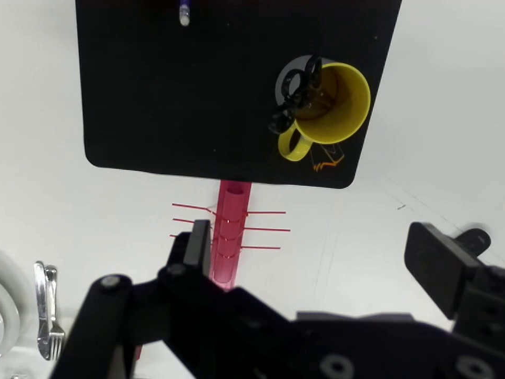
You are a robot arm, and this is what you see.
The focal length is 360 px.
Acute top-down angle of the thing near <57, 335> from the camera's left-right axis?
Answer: 80 degrees
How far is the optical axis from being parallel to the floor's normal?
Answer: 25 degrees
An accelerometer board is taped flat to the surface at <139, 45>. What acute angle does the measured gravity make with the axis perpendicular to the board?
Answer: 1 degree
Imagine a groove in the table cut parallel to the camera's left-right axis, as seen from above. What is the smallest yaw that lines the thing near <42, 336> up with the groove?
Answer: 78 degrees
